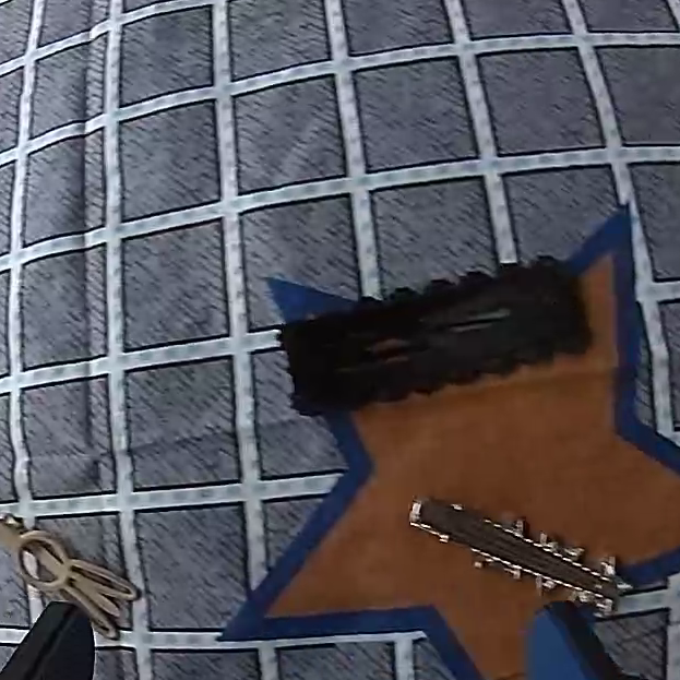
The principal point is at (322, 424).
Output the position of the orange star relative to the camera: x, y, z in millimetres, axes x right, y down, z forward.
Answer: (65, 2, 175)
